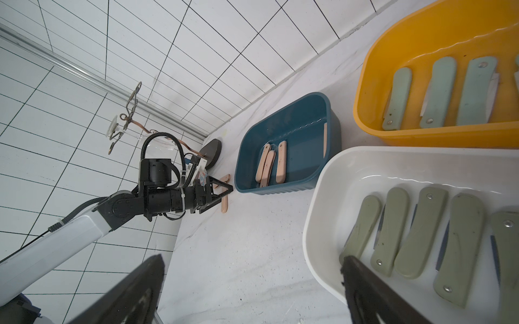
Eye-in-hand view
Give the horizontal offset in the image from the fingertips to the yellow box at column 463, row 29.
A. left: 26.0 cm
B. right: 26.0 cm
B
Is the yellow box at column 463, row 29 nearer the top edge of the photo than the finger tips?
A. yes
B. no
A
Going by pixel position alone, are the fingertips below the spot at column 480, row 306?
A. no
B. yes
A
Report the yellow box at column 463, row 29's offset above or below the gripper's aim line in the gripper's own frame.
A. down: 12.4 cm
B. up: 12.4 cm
B
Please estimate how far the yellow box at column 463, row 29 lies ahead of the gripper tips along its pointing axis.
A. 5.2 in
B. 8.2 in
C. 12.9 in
B
